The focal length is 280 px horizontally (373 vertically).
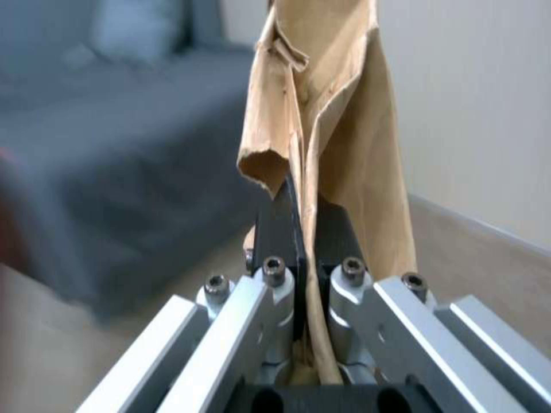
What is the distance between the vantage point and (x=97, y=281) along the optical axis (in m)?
0.46

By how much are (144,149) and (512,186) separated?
0.77 m

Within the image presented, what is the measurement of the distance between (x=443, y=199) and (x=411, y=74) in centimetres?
26.1

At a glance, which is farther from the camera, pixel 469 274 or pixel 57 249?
pixel 469 274

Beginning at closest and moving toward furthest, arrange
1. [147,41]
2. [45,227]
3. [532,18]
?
[45,227] < [532,18] < [147,41]

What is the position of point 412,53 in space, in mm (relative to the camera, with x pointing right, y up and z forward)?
(334, 285, 689)

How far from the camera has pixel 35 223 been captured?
1.421ft

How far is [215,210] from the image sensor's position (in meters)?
0.62

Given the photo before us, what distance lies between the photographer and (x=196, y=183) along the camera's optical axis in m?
0.57

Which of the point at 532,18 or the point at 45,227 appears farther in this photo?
the point at 532,18

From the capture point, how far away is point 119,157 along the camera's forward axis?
1.631 ft

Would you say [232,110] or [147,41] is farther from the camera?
[147,41]

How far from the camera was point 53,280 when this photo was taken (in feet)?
1.53

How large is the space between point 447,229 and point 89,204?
0.76 m

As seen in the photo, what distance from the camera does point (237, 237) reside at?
2.390ft

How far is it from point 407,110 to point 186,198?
0.59 metres

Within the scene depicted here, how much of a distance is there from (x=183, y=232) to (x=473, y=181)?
677 mm

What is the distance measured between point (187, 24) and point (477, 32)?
0.93 meters

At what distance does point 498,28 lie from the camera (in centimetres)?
55.1

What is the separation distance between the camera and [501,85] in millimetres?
575

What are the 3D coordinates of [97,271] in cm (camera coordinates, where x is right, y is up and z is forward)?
(-29.6, -7.9, 46.0)

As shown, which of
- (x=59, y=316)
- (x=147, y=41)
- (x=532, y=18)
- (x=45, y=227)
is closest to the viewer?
(x=45, y=227)

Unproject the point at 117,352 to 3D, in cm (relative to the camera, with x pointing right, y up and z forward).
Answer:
(-33.4, -22.8, 58.6)
